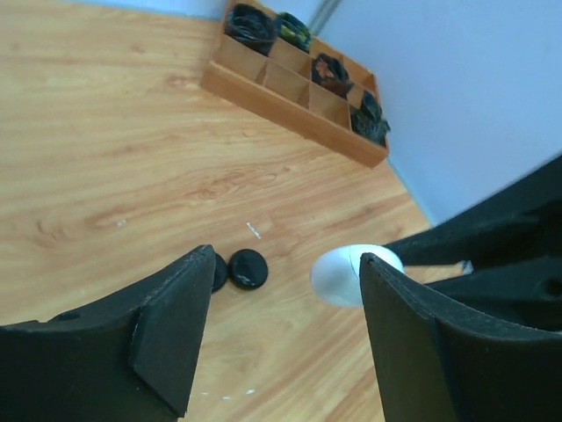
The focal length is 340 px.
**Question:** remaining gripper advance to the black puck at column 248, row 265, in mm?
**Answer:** 123

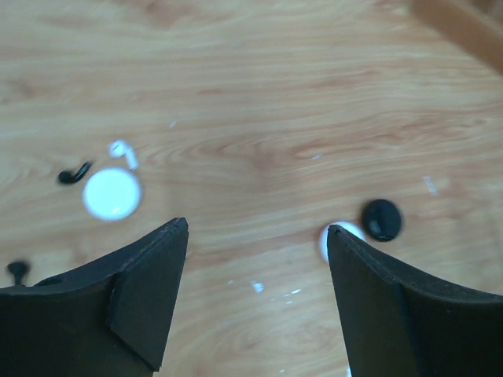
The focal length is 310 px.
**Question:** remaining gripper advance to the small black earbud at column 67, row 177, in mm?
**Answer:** 105

